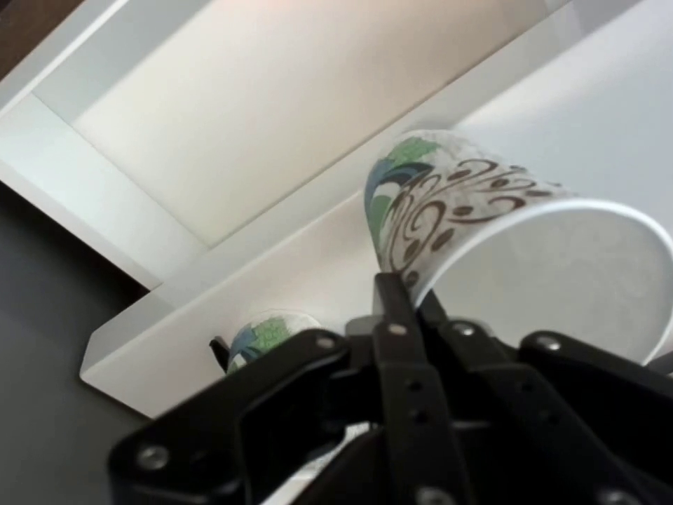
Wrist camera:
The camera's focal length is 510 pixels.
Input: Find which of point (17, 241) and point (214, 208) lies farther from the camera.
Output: point (214, 208)
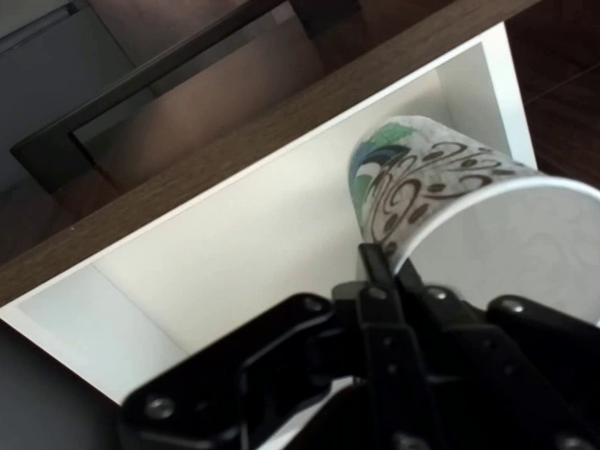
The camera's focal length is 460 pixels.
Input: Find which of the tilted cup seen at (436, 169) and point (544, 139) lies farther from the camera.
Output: point (544, 139)
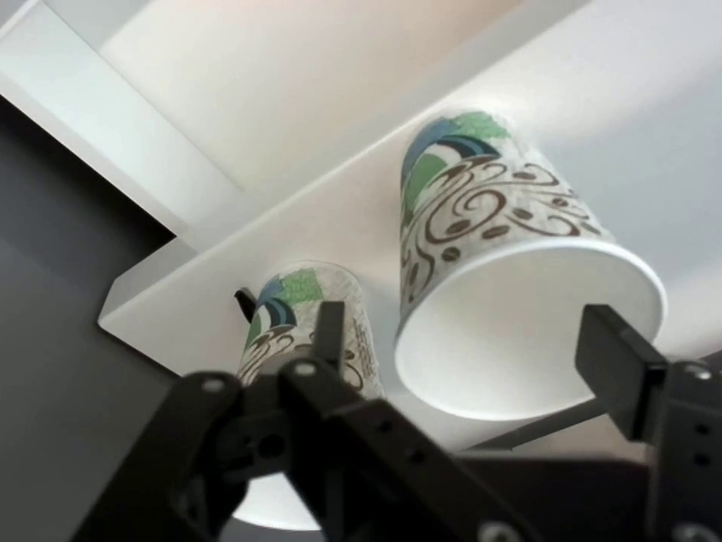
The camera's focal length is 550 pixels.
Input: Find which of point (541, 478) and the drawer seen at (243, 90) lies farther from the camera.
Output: the drawer seen at (243, 90)
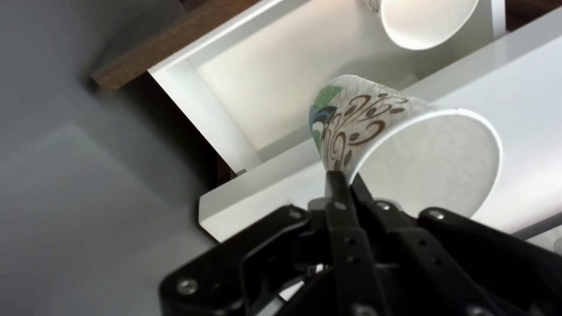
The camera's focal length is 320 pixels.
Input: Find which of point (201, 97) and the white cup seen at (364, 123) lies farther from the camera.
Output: point (201, 97)
